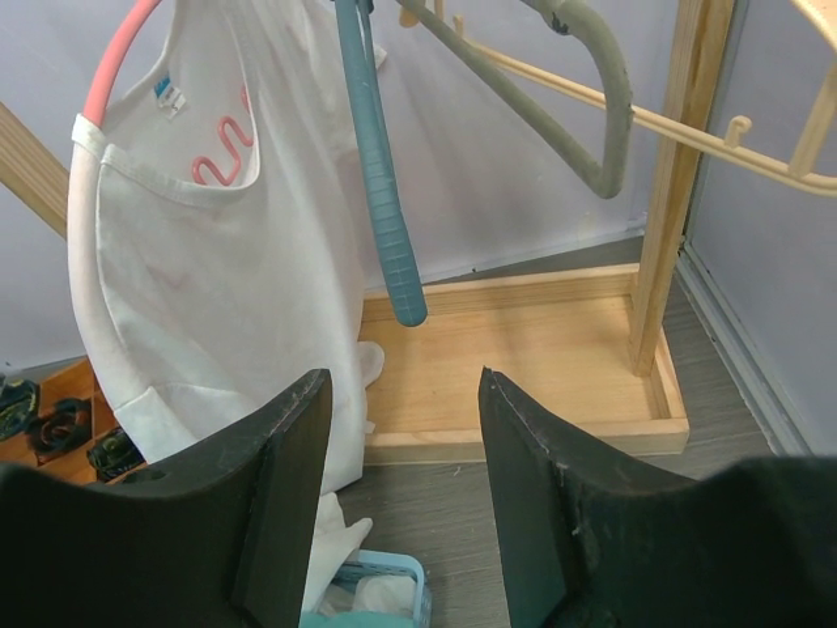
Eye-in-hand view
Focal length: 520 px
Say how far the tool tip is from the cloth at column 216, row 291.
[A] 16 in
[B] 10 in
B
gripper has to go right for the blue basket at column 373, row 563?
[A] No
[B] Yes
A
fingertips to the blue basket, forward component along the tool axis only?
[A] 19 in
[B] 4 in
[C] 2 in
[D] 9 in
C
